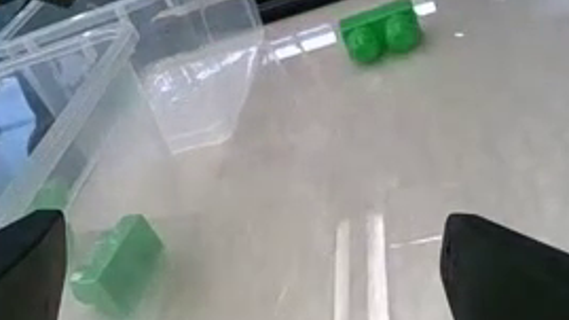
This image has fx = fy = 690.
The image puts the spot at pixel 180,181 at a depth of 54.0 centimetres.
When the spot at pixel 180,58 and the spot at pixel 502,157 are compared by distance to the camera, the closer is the spot at pixel 502,157.
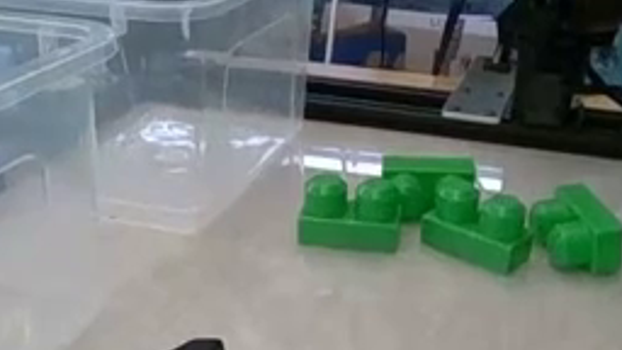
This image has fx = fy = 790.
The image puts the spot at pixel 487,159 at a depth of 61.6 centimetres.
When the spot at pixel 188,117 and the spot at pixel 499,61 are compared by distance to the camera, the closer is the spot at pixel 188,117.
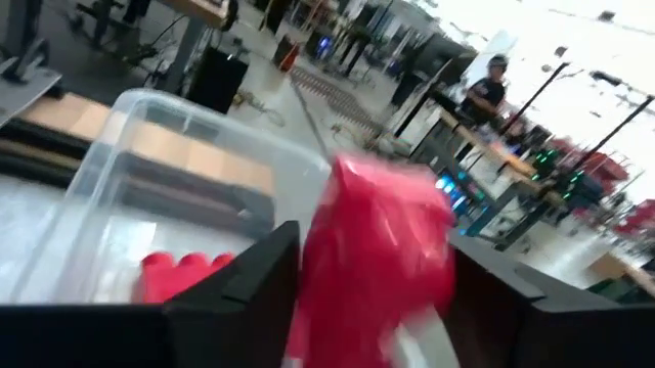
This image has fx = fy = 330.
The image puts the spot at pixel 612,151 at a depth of 332.6 centimetres.
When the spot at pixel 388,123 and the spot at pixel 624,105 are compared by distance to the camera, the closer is the spot at pixel 624,105.
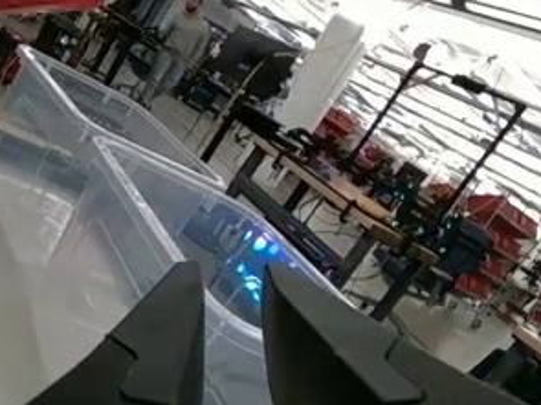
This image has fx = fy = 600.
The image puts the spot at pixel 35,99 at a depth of 56.0 centimetres.
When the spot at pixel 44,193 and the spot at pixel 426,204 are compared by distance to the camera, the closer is the spot at pixel 44,193.
